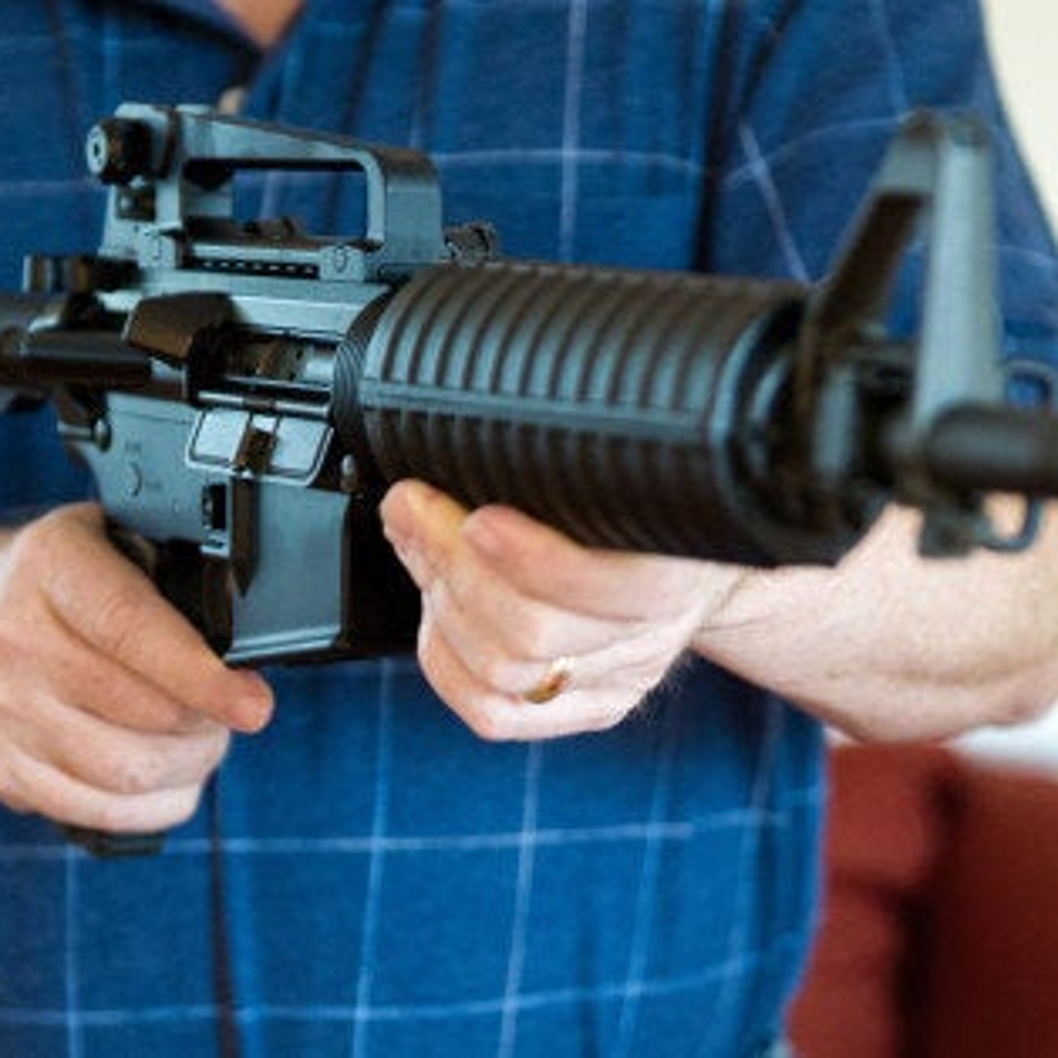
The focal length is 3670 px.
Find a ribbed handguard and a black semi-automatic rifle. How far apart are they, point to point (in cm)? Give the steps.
Ribbed handguard: pixel (587, 406), depth ≈ 107.2 cm
Black semi-automatic rifle: pixel (550, 392), depth ≈ 108.2 cm
Offset in the image plane ≈ 1.2 cm
Depth offset = 108.2 - 107.2 = 1.0 cm
Total distance = √(offset in the image plane² + depth offset²) = √(1.2² + 1.0²) = 1.6 cm
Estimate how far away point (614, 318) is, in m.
1.078
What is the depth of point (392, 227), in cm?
119.0
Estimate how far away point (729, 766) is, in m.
1.496
